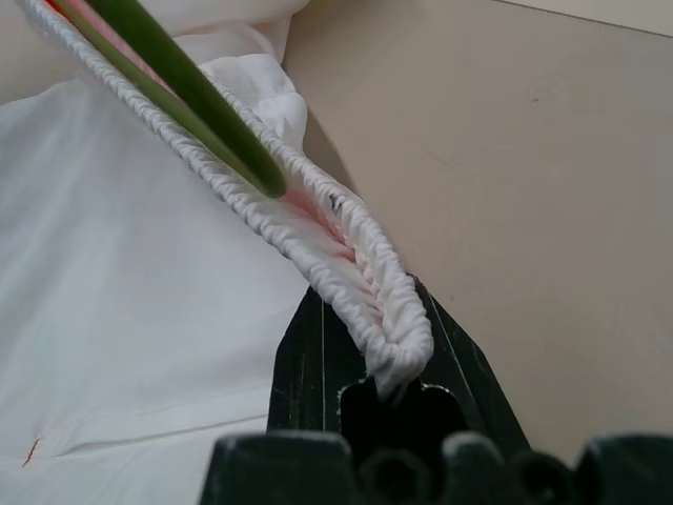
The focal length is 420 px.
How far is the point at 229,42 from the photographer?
0.21 m

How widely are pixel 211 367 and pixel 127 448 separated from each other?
0.145 feet

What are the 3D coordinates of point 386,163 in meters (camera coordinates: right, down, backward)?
(0.027, -0.043, -0.202)

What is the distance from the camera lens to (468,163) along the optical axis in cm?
19.7

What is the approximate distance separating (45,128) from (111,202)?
95mm

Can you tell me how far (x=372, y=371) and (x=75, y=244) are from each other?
22.1 cm

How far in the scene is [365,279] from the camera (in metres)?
0.07

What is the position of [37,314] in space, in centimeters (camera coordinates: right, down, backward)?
(-14.4, 3.0, -20.2)

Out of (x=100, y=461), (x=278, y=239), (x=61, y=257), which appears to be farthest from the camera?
(x=61, y=257)

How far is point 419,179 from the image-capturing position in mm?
195

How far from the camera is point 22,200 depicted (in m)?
0.25

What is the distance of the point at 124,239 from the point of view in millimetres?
220

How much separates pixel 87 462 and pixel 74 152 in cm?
19.0

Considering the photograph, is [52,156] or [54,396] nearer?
[54,396]

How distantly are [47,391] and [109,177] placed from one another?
0.411ft

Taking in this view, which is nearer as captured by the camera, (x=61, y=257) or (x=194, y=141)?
(x=194, y=141)

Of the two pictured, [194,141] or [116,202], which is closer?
[194,141]

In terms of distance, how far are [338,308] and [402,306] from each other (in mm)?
10

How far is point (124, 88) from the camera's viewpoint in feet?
0.29

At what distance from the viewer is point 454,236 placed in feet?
0.61

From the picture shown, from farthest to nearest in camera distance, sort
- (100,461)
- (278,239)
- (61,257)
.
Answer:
(61,257) → (100,461) → (278,239)

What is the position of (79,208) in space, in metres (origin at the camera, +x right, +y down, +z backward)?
(-0.146, -0.025, -0.239)

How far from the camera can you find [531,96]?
8.07 inches
